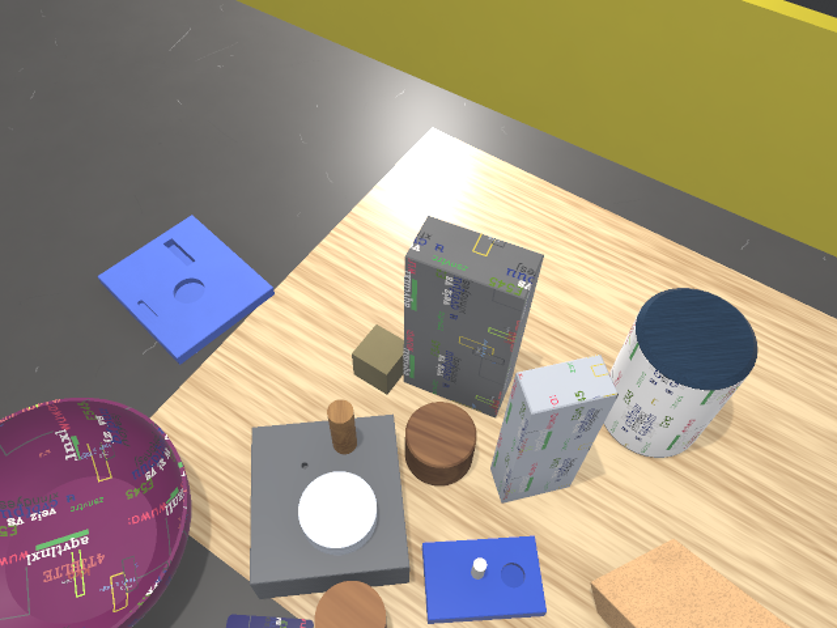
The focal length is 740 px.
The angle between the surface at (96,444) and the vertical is 41 degrees.
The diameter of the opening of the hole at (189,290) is 1 inch.
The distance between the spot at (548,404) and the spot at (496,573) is 5 inches.
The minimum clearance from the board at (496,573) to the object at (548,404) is 1 inch.
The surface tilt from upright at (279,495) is 90 degrees.
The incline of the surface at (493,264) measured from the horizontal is 0 degrees.
